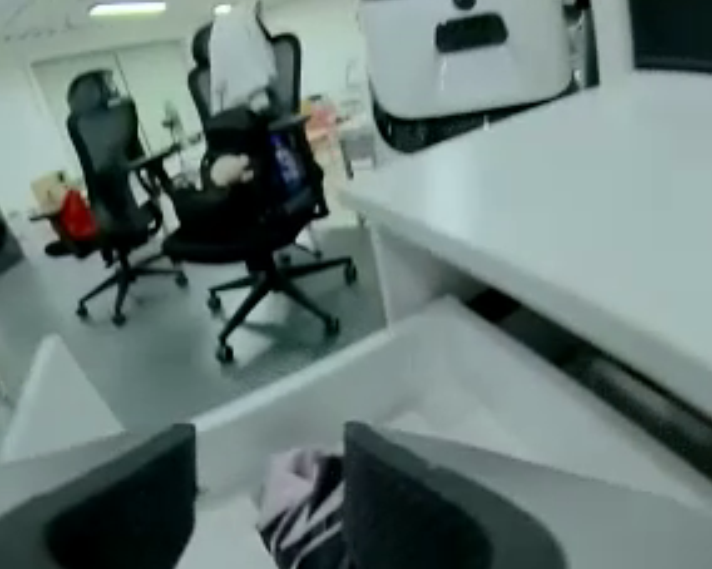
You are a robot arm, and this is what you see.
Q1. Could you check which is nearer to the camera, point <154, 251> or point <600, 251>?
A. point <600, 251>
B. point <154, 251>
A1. A. point <600, 251>

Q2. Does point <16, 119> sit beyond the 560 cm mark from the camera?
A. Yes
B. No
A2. B. No

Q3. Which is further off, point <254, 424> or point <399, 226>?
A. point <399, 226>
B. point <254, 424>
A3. B. point <254, 424>

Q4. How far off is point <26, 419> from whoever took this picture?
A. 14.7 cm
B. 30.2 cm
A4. A. 14.7 cm

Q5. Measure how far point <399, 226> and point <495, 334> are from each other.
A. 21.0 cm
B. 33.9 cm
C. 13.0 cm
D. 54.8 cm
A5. C. 13.0 cm

